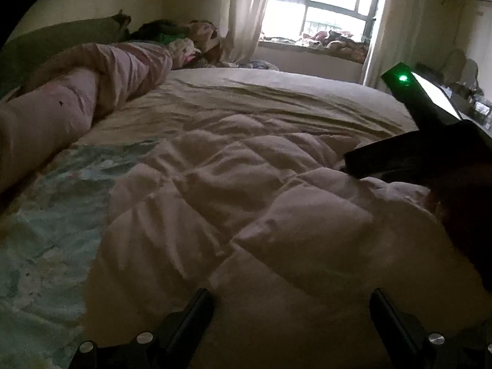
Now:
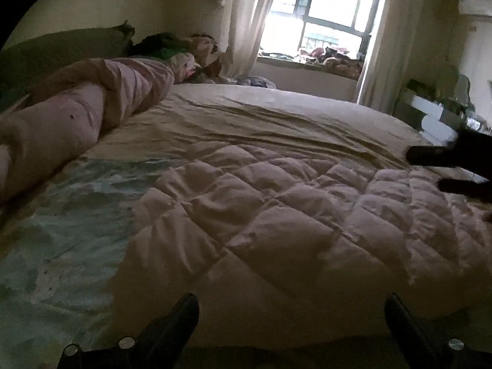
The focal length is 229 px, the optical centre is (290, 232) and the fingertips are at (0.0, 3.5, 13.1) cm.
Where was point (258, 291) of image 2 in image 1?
[281, 296]
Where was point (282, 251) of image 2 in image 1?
[313, 244]
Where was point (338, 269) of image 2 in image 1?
[387, 267]
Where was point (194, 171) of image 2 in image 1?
[192, 140]
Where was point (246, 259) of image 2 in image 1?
[263, 256]
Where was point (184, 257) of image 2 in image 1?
[175, 255]
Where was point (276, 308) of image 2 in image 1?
[304, 318]
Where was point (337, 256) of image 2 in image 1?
[384, 250]
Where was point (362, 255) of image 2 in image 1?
[413, 249]
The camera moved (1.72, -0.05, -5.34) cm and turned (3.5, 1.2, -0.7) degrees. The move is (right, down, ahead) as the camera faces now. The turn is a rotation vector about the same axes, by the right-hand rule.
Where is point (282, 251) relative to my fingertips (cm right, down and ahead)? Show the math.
Match in image 1: (313, 244)
Lens distortion: small
Without the rotation = (313, 244) rotated by (-3.5, -1.2, 0.7) degrees = (308, 258)
Disparity in x = 308 - 282 = 26 px
Pixels from centre = 308 - 290 = 18 px
Depth = (focal length * move right - pixels from centre * move ahead) / disparity = (229 * 1.72 - 18 * (-5.34)) / 26 = (393.88 - (-96.12)) / 26 = 490 / 26 = 18.8 cm
Right of the camera = (x - centre x) * depth / focal length = (282 - 290) * 18.8 / 229 = -0.7 cm
Down from the camera = (y - centre y) * depth / focal length = (251 - 232) * 18.8 / 229 = 1.6 cm
Offset = (right, down, depth) - fingertips = (-0.7, 1.6, 18.8) - (0.0, 3.5, 13.1) = (-0.7, -1.9, 5.7) cm
Would closing now pinch that exact spot? no
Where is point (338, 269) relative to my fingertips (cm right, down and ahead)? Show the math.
Match in image 1: (387, 267)
Lens distortion: too large to triangulate
Estimated depth ≈ 18.2 cm
Right of the camera = (x - centre x) * depth / focal length = (338 - 290) * 18.2 / 229 = 3.8 cm
Down from the camera = (y - centre y) * depth / focal length = (269 - 232) * 18.2 / 229 = 2.9 cm
Offset = (right, down, depth) - fingertips = (3.8, 2.9, 18.2) - (0.0, 3.5, 13.1) = (3.8, -0.6, 5.1) cm
Would closing now pinch that exact spot? no
